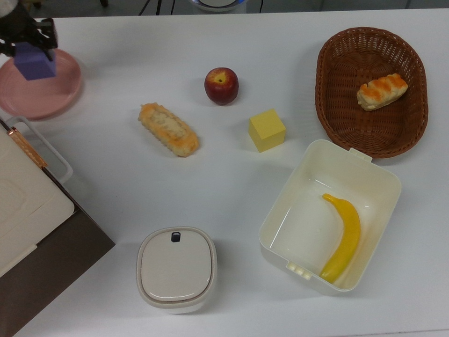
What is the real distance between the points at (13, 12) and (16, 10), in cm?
0.7
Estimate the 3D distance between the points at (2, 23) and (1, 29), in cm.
1.6
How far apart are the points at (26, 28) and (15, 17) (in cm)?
5.0
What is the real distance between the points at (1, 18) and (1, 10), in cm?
2.5
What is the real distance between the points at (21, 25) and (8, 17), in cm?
3.3
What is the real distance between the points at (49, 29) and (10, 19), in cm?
7.5
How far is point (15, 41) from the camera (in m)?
0.790
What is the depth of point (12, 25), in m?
0.719
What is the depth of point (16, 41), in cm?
79.1
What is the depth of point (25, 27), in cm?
76.0
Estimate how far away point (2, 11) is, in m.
0.680
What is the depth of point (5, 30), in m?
0.722
